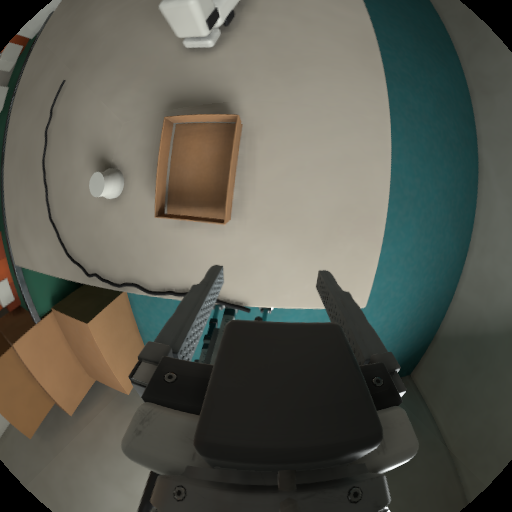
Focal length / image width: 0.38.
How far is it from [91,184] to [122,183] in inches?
2.80

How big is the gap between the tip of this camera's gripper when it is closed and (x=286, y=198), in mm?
212

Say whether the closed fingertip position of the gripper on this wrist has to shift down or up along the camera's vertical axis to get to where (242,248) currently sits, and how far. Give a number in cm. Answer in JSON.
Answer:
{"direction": "up", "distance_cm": 3.2}

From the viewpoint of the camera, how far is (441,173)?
877 millimetres

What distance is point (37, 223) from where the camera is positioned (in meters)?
0.379

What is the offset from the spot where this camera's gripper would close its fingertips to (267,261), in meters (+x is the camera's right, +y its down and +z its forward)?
(0.009, -0.007, 0.211)

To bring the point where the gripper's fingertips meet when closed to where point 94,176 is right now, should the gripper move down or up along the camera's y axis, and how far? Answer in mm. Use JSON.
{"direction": "up", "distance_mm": 178}

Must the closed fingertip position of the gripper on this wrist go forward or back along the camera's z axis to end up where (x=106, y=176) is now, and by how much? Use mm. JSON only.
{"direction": "forward", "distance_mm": 122}

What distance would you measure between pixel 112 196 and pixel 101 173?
6.1 cm

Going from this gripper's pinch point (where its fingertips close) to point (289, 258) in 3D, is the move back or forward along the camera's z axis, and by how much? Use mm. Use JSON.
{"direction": "forward", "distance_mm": 206}

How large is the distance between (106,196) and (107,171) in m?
0.054

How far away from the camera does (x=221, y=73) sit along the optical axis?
258 mm

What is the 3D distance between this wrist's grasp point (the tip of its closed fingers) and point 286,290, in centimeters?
24.1

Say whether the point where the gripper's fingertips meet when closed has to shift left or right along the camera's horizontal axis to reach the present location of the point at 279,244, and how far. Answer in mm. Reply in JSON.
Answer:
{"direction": "right", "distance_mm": 31}

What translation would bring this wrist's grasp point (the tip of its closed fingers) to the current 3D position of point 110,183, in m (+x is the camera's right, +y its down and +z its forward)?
(-0.305, -0.164, 0.135)

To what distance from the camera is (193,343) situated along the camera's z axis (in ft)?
0.297

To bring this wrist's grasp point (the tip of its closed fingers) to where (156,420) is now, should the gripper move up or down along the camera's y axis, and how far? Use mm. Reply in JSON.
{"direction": "down", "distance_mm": 25}

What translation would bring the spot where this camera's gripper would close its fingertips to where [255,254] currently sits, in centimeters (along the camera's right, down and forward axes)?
(-1.4, -2.1, 20.7)

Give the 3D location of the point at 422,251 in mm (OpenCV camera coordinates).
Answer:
(1217, -33, 1080)

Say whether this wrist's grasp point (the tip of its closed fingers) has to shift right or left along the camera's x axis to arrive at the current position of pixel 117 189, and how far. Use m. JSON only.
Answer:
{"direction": "left", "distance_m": 0.302}
